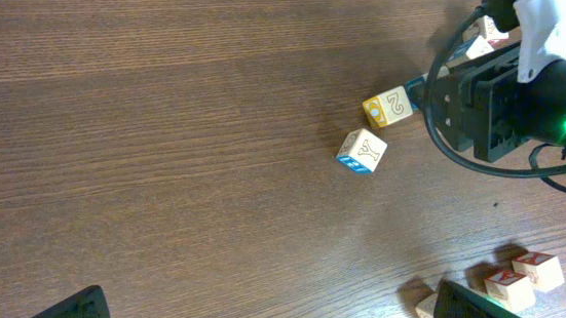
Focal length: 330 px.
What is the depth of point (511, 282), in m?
0.351
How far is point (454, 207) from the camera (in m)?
0.367
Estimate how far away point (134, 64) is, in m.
0.297
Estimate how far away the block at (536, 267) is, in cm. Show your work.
True span ≈ 4.3 cm
Endpoints: (531, 253), (546, 292)
Span in the image = √((546 - 531)² + (292 - 253)²) = 42 px
Distance = focal length · true span / span in the image = 330 · 4.3 / 42 = 33.8 cm
